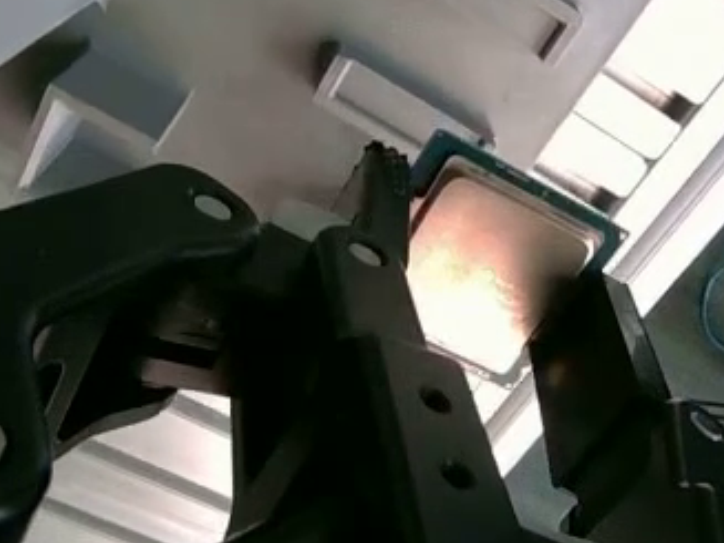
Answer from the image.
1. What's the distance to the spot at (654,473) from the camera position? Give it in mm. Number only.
111
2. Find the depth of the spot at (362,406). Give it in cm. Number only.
8.7
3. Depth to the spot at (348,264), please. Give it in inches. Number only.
4.4
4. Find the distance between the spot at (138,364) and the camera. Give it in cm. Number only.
10.9
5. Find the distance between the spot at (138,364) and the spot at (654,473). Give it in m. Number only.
0.067
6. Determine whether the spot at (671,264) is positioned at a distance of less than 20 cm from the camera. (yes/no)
No.
